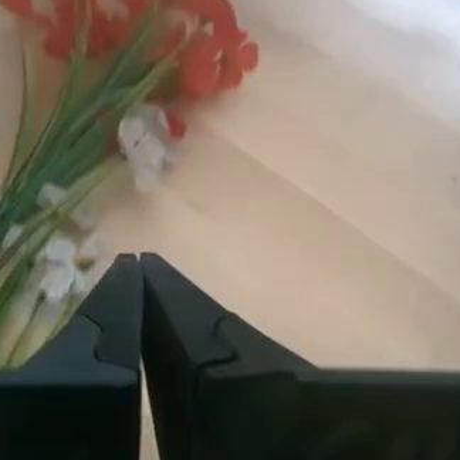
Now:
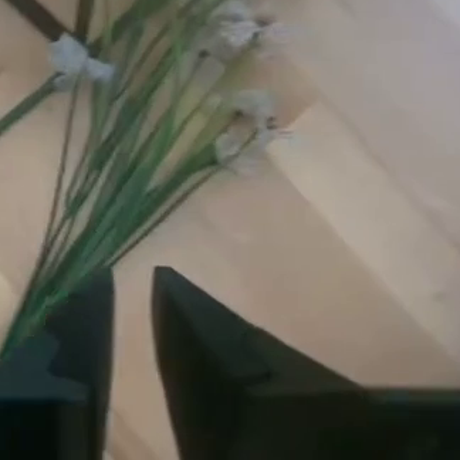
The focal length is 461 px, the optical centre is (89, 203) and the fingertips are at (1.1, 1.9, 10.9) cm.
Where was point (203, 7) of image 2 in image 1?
[30, 247]
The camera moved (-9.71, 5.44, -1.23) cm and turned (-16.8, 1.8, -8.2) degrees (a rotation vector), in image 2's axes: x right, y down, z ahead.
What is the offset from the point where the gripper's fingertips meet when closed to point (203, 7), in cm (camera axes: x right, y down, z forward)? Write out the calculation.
In image 1: (30, 247)
Lens distortion: small
Without the rotation = (30, 247) rotated by (16.8, -1.8, 8.2) degrees = (18, 101)
Shift in x = 18 − 203 = -185 px
Pixels from centre = 18 − 89 = -71 px
Depth = (focal length × move right − pixels from centre × move ahead) / shift = (461 × (-9.71) − (-71) × (-1.23)) / (-185) = (-4476.31 − 87.33) / (-185) = -4563.64 / (-185) = 24.7 cm
Right of the camera = (x − centre x) × depth / focal length = (203 − 89) × 24.7 / 461 = 6.1 cm
Down from the camera = (y − centre y) × depth / focal length = (7 − 203) × 24.7 / 461 = -10.5 cm
From the fingertips = (right, down, depth) − fingertips = (6.1, -10.5, 24.7) − (1.1, 1.9, 10.9) = (5.0, -12.4, 13.8) cm
Would closing now pinch that exact spot? no
